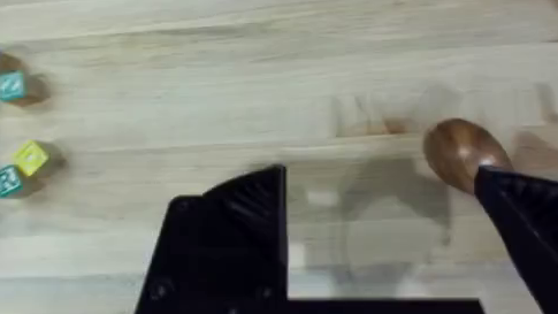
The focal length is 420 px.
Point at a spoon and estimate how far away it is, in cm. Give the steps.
Position in the image: (463, 154)
Edges: (435, 173), (492, 135)
Span in pixels = sqrt((492 - 435)^2 + (173 - 135)^2) = 69 px
Real span ≈ 7.0 cm
Distance from the camera = focal length * real span / span in pixels = 420 * 7.0 / 69 = 42.6 cm
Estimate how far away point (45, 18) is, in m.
0.506
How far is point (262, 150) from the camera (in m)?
0.470
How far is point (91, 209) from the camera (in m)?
0.476
